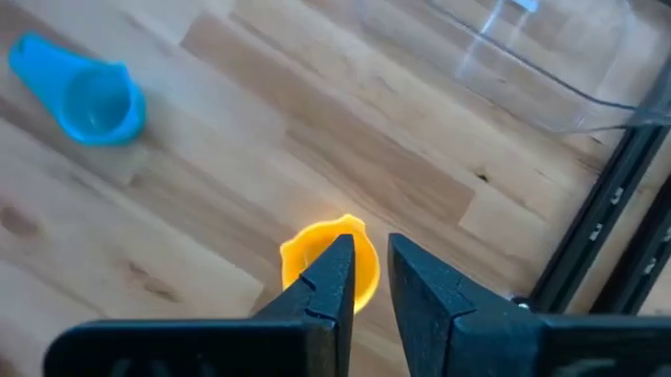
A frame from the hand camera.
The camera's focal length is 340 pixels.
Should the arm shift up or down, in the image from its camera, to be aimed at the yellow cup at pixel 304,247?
Down
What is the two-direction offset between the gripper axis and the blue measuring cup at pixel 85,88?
Left by 8.3 inches / up by 1.5 inches
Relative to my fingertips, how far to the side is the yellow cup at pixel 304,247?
Left by 1.6 inches
